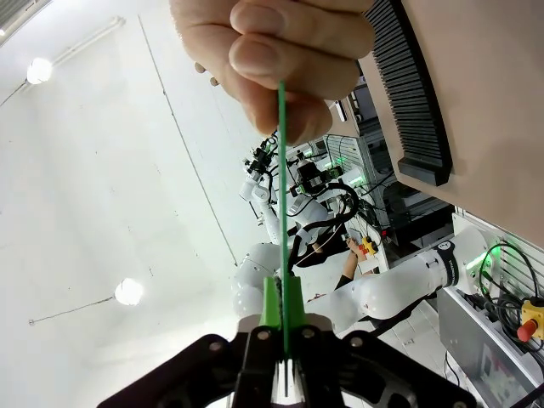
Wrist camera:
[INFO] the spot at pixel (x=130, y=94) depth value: 4.44 m
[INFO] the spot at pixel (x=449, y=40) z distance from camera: 0.38 m
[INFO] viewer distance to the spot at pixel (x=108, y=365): 4.10 m
